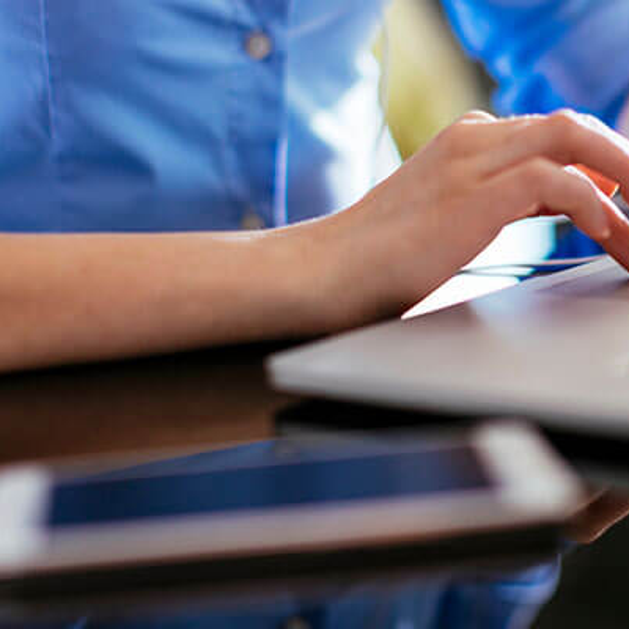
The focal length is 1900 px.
max dimension of the smartphone screen located at column 261, row 481: 0.10 m
depth reading for the white smartphone: 0.43 m
the smartphone screen located at column 261, row 481 camera range: 0.44 m
